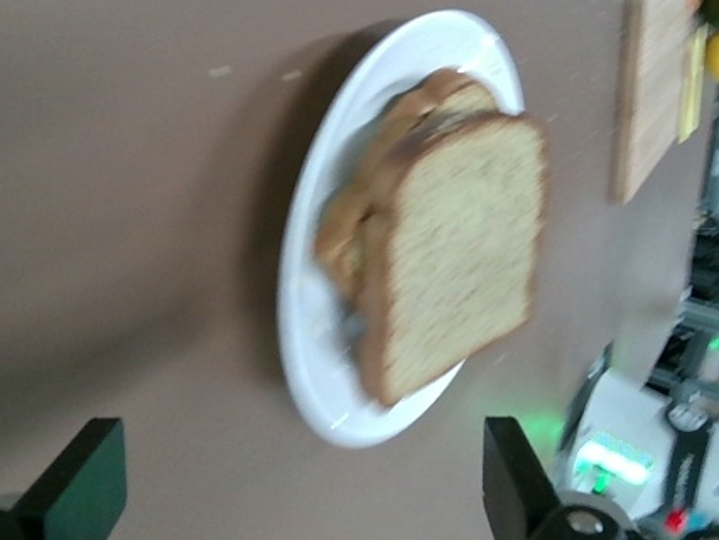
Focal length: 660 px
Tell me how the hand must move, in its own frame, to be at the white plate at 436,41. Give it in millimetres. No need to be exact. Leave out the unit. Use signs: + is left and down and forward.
-53, -119, 163

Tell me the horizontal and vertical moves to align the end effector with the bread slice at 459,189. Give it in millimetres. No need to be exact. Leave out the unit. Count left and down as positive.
-61, -50

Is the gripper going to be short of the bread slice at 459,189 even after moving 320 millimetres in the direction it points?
no

